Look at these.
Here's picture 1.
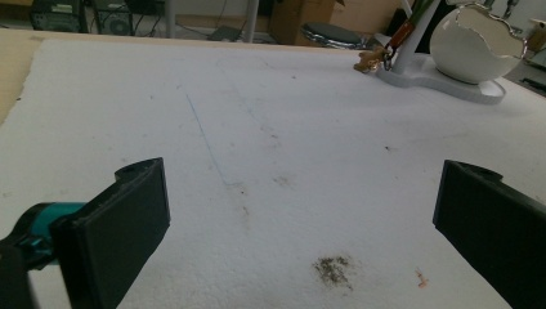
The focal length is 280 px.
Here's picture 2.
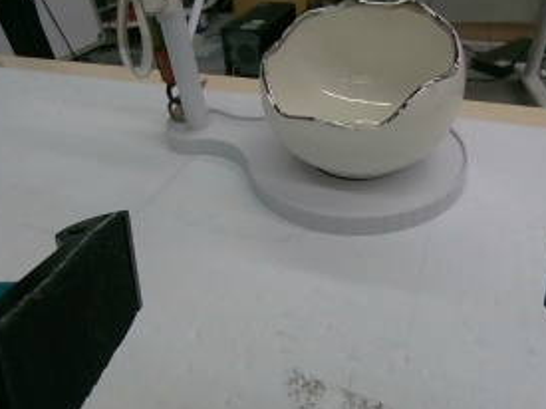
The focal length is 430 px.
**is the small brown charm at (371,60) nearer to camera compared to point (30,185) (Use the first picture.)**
no

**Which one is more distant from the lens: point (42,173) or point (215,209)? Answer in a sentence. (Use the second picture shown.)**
Point (42,173) is further away.

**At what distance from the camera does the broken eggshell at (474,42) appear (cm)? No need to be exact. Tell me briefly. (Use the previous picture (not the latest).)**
Close to 41 centimetres.

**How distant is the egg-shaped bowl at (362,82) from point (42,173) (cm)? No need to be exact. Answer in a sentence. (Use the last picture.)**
I get 28 centimetres.

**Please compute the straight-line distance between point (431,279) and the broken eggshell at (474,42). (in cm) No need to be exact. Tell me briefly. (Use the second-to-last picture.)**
Roughly 40 centimetres.

